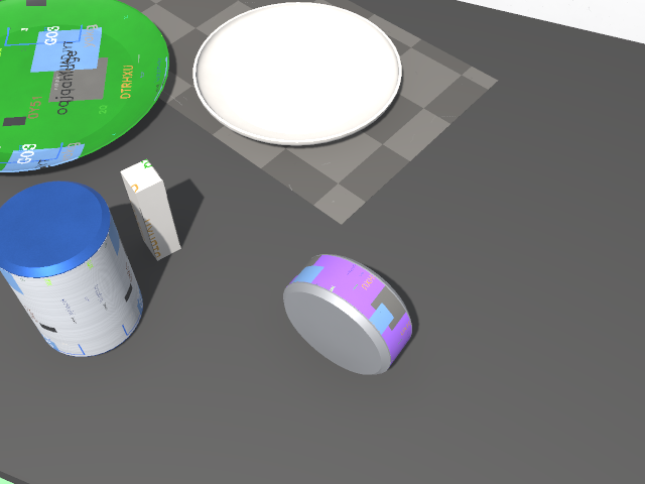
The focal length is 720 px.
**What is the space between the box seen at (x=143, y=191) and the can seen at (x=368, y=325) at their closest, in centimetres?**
10.8

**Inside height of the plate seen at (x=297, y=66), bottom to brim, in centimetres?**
1.4

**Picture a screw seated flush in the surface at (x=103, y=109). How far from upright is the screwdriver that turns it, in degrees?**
0

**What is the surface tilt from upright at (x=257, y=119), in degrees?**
90

